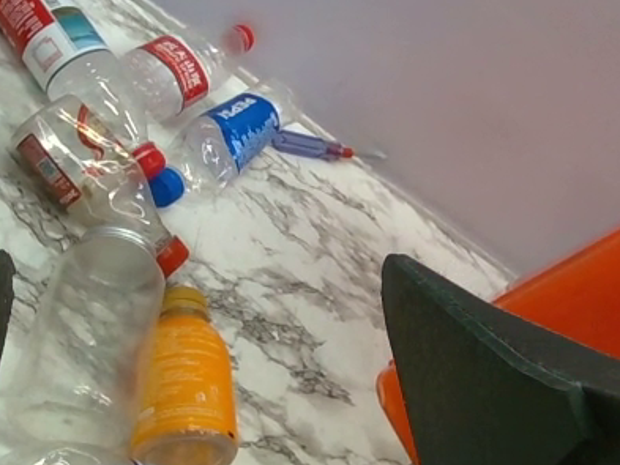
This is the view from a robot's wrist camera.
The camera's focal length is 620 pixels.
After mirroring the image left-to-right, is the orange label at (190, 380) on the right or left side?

right

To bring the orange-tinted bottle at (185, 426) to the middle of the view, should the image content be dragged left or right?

right

